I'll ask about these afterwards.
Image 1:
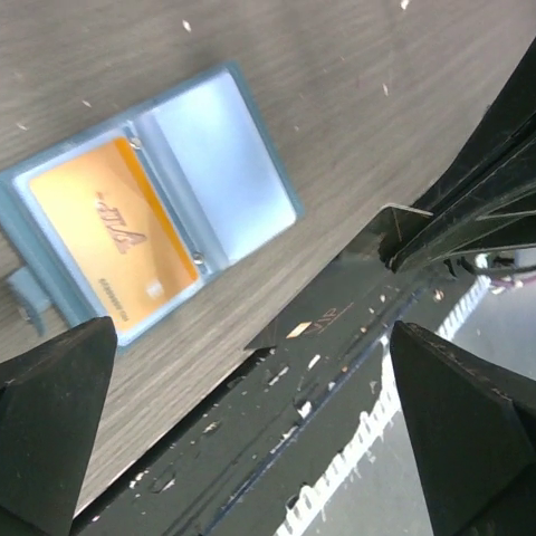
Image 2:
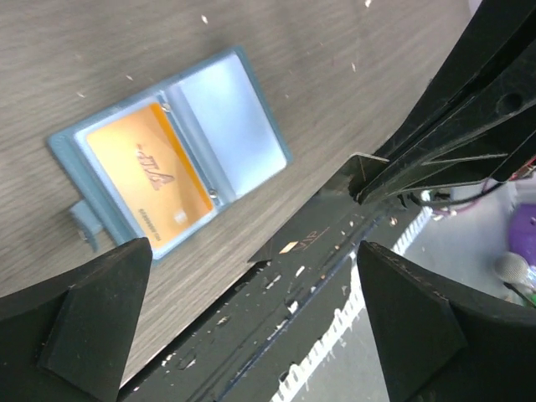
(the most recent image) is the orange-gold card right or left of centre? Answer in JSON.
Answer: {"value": "left"}
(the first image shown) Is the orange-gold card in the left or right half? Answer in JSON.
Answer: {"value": "left"}
